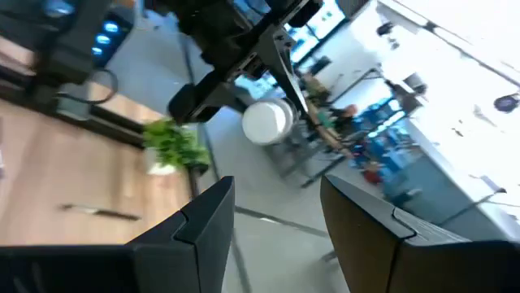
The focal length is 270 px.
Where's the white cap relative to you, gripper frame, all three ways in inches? Left by 0.3 inches / up by 0.2 inches / forward by 3.6 inches
